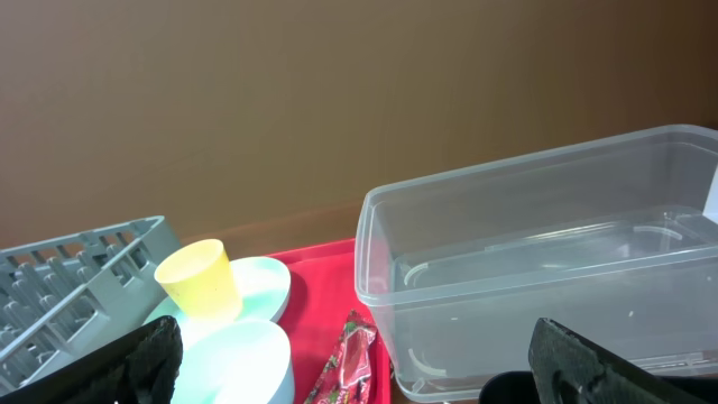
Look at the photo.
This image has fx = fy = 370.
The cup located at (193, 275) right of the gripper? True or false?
False
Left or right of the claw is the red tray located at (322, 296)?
Left
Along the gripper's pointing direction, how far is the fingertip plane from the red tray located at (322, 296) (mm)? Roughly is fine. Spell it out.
Two hundred sixty-three millimetres
